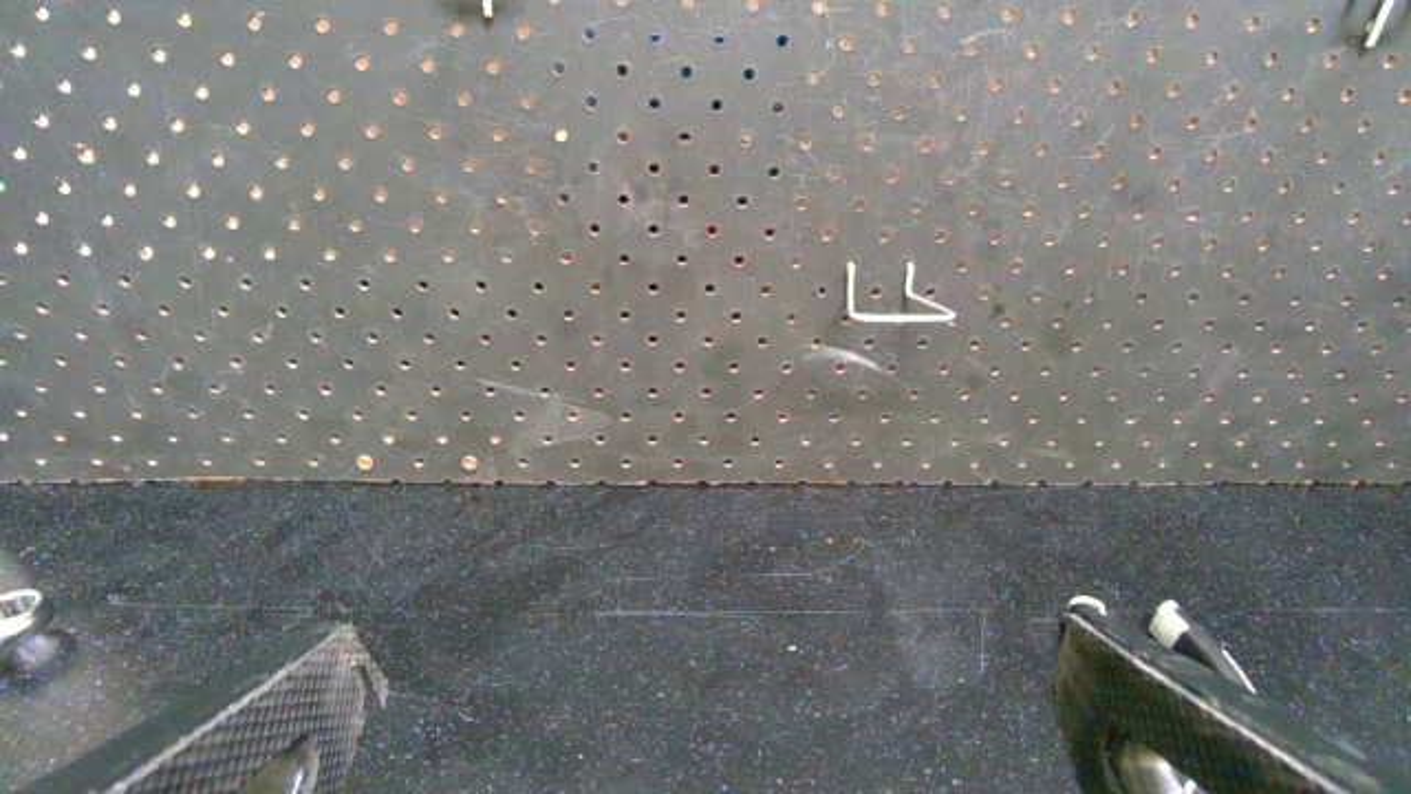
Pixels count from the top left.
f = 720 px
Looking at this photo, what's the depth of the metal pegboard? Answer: 0.316 meters
